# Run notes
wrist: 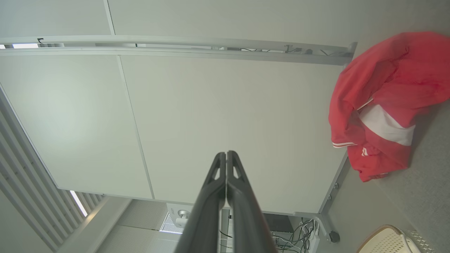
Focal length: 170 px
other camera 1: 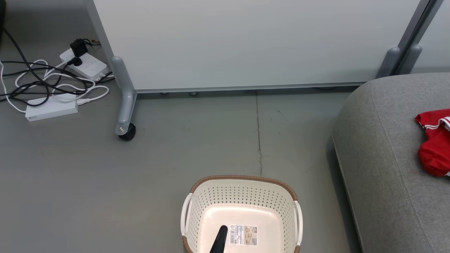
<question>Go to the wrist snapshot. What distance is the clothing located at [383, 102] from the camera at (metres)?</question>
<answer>0.244</answer>
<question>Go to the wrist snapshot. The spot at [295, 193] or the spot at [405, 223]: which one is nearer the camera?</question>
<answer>spot at [405, 223]</answer>
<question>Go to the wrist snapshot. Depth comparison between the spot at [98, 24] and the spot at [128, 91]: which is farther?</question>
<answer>spot at [128, 91]</answer>
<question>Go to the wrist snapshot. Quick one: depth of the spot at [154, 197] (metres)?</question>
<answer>1.160</answer>
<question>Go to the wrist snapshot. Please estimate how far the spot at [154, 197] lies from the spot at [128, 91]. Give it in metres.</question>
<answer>0.707</answer>
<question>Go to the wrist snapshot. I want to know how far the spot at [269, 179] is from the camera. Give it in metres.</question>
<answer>1.035</answer>
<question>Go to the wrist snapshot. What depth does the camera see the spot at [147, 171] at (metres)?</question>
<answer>1.048</answer>
